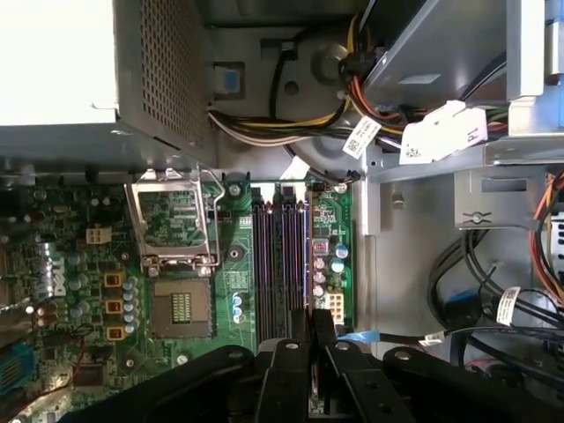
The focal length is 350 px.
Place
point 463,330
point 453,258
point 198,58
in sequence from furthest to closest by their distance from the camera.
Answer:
1. point 453,258
2. point 463,330
3. point 198,58

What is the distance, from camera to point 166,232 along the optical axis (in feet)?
0.776

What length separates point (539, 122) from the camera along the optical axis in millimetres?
92

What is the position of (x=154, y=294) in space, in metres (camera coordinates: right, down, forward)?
(-0.087, 0.054, 0.237)

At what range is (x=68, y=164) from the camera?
192 millimetres

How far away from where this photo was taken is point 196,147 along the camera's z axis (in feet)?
0.601

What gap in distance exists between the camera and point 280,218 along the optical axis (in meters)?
0.231

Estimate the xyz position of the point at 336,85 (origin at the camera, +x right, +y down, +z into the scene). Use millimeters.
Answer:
(38, -91, 244)

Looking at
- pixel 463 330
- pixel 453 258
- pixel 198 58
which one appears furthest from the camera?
pixel 453 258

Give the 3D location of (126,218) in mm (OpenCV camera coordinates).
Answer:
(-106, 3, 236)

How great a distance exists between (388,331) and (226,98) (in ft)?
0.676

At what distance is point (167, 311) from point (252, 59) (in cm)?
18.4

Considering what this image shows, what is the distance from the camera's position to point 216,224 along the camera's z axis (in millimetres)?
230

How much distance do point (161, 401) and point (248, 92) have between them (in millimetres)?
206

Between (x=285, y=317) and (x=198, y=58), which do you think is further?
(x=285, y=317)

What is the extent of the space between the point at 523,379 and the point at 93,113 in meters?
0.286

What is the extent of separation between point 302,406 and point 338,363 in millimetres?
29

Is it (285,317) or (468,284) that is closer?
(285,317)

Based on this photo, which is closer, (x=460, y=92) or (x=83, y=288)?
(x=460, y=92)

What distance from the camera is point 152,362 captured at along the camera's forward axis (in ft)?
0.789

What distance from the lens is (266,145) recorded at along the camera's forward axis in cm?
23.1

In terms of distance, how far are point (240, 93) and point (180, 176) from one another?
0.076m

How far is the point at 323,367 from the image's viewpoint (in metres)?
0.118
